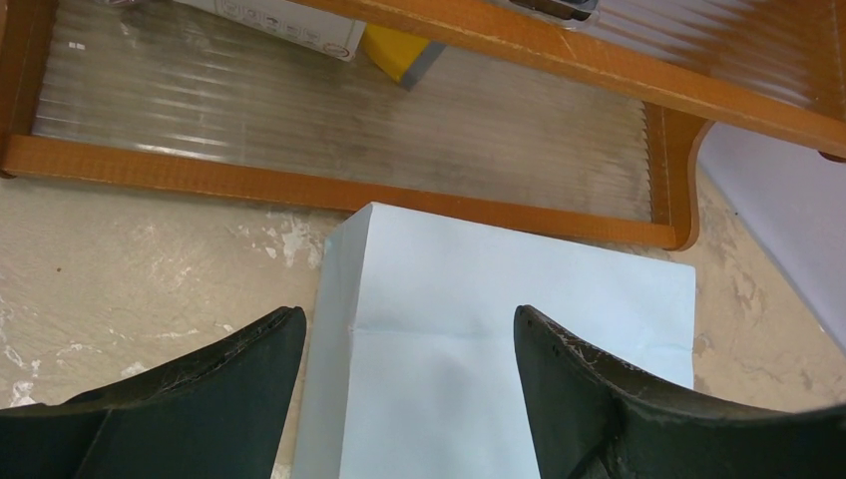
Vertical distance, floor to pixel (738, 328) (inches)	0.0
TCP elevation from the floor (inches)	5.9
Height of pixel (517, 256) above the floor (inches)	4.4
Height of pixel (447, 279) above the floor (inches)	4.3
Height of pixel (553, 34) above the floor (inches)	6.2
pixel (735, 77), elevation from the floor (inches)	6.0
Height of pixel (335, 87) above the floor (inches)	0.0
